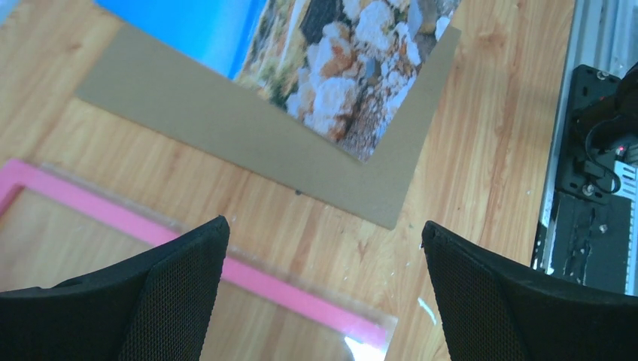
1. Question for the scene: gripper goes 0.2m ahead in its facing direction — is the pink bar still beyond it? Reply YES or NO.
NO
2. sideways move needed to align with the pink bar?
Left: 0.326m
